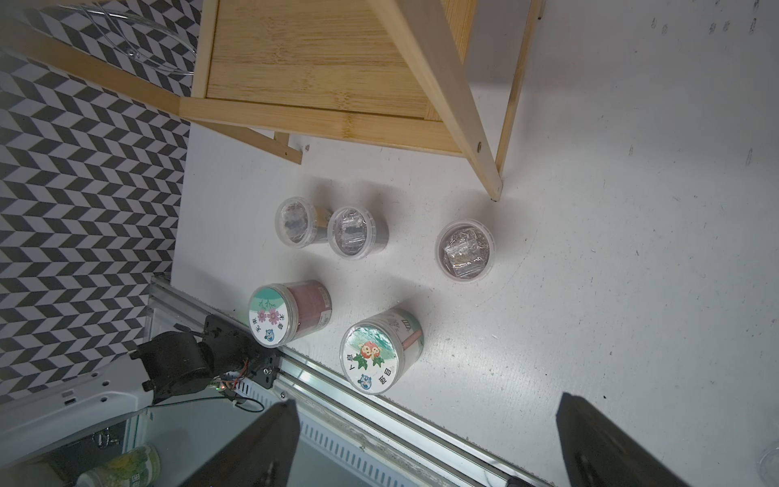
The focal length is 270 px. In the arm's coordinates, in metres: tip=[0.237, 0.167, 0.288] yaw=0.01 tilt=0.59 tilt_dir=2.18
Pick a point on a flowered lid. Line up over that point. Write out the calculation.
Flowered lid: pixel (369, 356)
Going straight down, the gripper lands at: (488, 301)
Gap right in the picture ≈ -0.129 m
Gap up in the picture ≈ -0.059 m
Picture right, in the arm's axes = (cos(yaw), sin(yaw)) = (cos(0.01), sin(0.01)) = (1.000, 0.010)
Picture up, in the arm's axes = (-sin(yaw), cos(yaw)) = (-0.010, 1.000)
Move = gap right · picture right + gap up · picture up = -0.129 · (1.000, 0.010) + (-0.059) · (-0.010, 1.000) = (-0.128, -0.060) m
Goal = tip + move = (0.237, 0.167) + (-0.128, -0.060) = (0.109, 0.107) m
Distance to move = √((-0.128)² + (-0.060)²) = 0.141 m
Already lined up (within 0.02 m)? 0.141 ≥ 0.02, so no
